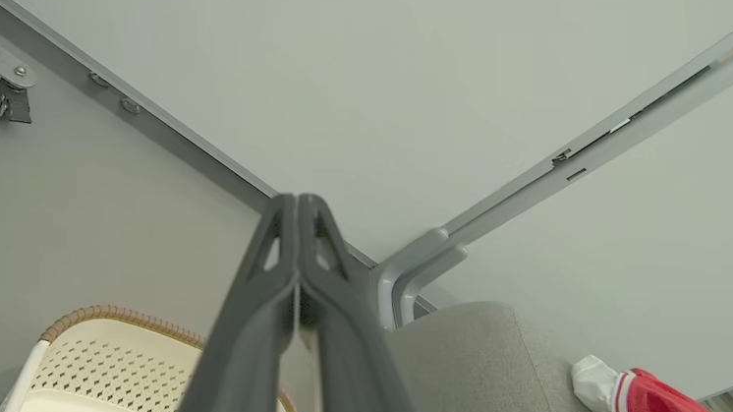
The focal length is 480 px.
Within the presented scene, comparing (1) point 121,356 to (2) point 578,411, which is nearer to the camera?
(1) point 121,356

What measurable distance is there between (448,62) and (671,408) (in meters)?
0.508

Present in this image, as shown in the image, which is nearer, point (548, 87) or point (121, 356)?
point (121, 356)

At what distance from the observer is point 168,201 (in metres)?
0.755

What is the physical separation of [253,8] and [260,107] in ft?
0.531

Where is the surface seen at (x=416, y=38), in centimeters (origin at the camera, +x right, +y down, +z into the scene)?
(7.2, -24.7, 72.3)

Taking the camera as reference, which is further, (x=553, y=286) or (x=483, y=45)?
(x=553, y=286)

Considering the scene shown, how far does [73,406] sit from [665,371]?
54.92 inches

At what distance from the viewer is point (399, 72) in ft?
2.472

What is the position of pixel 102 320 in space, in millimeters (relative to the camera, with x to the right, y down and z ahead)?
(-238, 105, 406)

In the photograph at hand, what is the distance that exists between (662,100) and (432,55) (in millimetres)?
395

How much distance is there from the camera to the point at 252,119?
0.777 meters

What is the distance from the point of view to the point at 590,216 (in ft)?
3.228

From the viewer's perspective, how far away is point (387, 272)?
1.012 m

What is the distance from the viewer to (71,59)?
721 mm

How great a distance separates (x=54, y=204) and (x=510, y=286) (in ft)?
2.940

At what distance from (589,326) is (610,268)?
0.195 meters

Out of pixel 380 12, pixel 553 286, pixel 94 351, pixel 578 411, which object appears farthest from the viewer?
pixel 553 286

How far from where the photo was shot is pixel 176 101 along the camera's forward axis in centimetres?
74.1

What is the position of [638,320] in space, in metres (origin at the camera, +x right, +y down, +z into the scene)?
(0.608, 0.257, 1.206)

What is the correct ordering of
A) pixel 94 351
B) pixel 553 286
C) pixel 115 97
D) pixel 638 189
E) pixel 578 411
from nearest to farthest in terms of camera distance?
1. pixel 94 351
2. pixel 578 411
3. pixel 115 97
4. pixel 638 189
5. pixel 553 286

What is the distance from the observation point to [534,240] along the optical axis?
3.326ft

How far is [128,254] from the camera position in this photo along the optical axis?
0.634 meters
